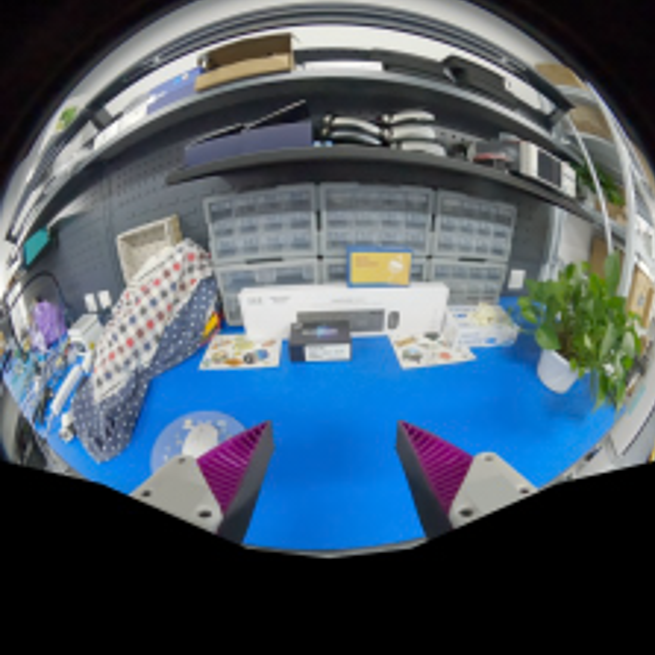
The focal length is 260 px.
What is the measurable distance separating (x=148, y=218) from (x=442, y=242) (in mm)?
946

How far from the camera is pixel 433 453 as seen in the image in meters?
0.11

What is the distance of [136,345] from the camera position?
0.49 m

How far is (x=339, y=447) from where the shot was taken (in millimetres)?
404

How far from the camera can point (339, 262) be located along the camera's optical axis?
63.1cm

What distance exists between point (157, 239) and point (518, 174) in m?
1.09

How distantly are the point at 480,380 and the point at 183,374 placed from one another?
713 mm

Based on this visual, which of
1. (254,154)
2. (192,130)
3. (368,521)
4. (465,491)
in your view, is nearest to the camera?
(465,491)

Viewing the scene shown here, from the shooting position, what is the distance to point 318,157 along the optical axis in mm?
376

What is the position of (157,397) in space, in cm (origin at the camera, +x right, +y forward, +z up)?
(-40.2, 49.1, -16.7)

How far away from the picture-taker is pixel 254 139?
15.74 inches

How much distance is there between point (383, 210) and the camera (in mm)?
558

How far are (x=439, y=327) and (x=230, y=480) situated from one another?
675mm

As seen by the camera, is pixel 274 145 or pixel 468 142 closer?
pixel 274 145

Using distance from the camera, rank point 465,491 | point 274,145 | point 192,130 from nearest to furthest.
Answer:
1. point 465,491
2. point 274,145
3. point 192,130

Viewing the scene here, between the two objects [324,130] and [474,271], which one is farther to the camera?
[474,271]

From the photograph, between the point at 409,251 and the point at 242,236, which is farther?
the point at 242,236

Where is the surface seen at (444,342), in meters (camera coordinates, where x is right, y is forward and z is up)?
(0.312, 0.635, -0.039)

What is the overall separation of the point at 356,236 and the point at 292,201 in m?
0.18

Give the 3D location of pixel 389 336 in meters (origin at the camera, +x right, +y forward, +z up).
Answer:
(0.163, 0.669, -0.023)

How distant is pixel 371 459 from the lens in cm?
38.0

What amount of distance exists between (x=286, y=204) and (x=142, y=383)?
55.9 centimetres

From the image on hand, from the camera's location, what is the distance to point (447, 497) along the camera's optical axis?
0.07 metres
